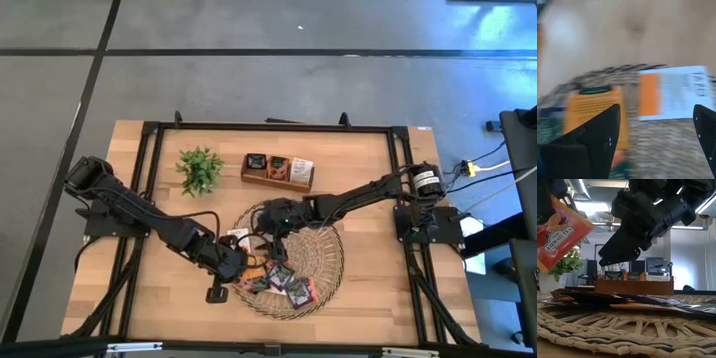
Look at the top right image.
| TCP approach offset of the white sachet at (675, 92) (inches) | 3.1 |
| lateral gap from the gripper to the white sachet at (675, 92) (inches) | right 1.2 |
